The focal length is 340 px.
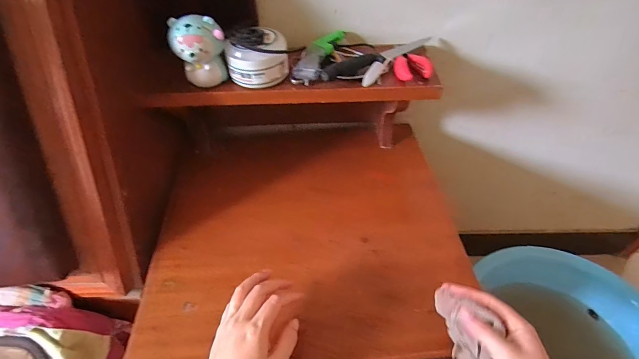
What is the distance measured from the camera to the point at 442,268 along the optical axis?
48.3cm

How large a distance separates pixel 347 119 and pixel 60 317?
607 millimetres

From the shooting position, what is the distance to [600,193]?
922 millimetres

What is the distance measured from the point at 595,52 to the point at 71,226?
1059mm

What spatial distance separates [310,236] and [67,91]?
382 mm

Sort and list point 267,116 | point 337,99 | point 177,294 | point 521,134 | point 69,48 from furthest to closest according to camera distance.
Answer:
point 521,134 > point 267,116 > point 337,99 > point 177,294 > point 69,48

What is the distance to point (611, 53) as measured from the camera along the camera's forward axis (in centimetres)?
74.1

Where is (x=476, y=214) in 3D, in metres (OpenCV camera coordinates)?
(0.474, 0.106, 1.027)

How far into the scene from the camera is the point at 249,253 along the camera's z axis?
1.748 ft

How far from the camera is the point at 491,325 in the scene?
1.144 ft

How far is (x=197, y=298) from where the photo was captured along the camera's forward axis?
48.1 cm

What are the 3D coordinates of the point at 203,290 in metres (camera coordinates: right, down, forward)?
(-0.168, 0.160, 0.491)

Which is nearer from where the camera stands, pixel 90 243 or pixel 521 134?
pixel 90 243

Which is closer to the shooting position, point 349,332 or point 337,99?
point 349,332

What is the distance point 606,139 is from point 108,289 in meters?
1.114

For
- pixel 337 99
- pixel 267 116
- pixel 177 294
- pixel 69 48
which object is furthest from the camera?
pixel 267 116

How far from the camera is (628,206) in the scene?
0.916 meters

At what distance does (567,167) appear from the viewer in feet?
2.969

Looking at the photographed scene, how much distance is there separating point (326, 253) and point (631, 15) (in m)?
0.784

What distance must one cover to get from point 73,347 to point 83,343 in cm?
1.3

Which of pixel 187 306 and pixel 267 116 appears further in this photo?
pixel 267 116

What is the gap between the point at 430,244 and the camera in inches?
20.15

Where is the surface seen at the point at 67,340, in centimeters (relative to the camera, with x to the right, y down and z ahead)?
(-35.9, 23.0, 48.5)
